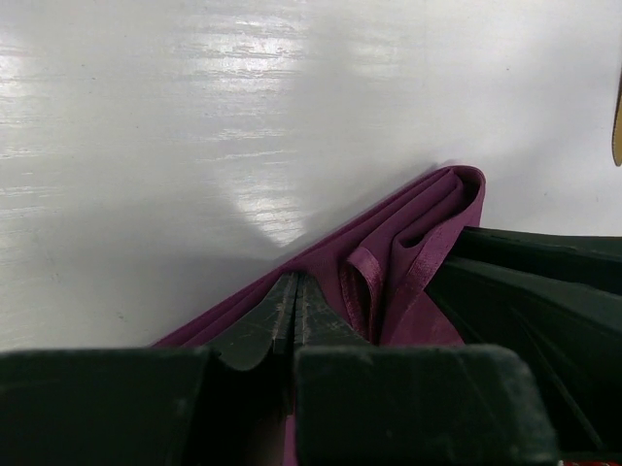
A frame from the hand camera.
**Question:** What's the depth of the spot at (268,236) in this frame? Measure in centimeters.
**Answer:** Somewhere near 14.1 cm.

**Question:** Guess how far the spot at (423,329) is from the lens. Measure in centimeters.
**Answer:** It's about 17.3 cm away.

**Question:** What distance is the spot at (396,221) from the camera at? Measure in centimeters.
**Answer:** Maybe 14.9 cm.

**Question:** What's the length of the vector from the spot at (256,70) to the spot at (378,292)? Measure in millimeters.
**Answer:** Estimated: 90 mm.

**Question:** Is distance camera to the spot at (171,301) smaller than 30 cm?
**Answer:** Yes

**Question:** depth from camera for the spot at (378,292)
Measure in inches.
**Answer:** Somewhere near 5.8 in.

